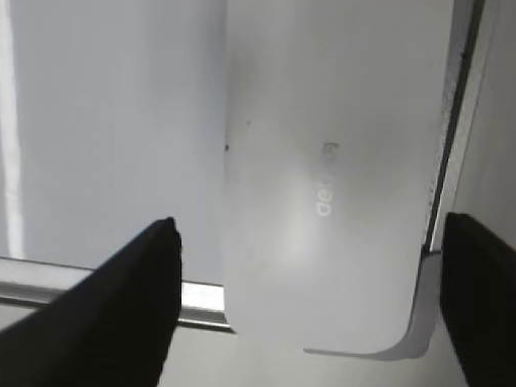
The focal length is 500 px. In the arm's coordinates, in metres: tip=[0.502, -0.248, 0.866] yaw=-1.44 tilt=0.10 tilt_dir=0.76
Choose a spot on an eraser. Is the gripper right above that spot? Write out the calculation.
Eraser: at (337, 133)
Going straight down, the gripper lands at: (314, 181)
Gap right in the picture ≈ 0.007 m
Gap up in the picture ≈ 0.016 m
Picture right, in the arm's axes = (cos(yaw), sin(yaw)) = (cos(-1.44), sin(-1.44)) = (0.130, -0.991)
Picture up, in the arm's axes = (-sin(yaw), cos(yaw)) = (0.991, 0.130)
Move = gap right * picture right + gap up * picture up = 0.007 * (0.130, -0.991) + 0.016 * (0.991, 0.130) = (0.017, -0.005) m
New position = tip + move = (0.502, -0.248) + (0.017, -0.005) = (0.519, -0.253) m
Length of the move = sqrt(0.017^2 + (-0.005)^2) = 0.018 m
Lined up (within 0.02 m)? 0.018 < 0.02, so yes
